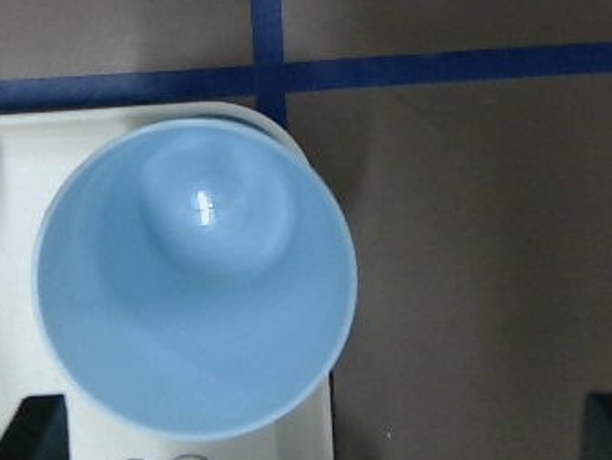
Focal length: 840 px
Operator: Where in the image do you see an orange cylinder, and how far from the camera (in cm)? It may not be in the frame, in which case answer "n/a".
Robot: n/a
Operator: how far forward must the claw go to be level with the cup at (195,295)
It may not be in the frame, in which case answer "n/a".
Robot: I'd say 11.0 centimetres.
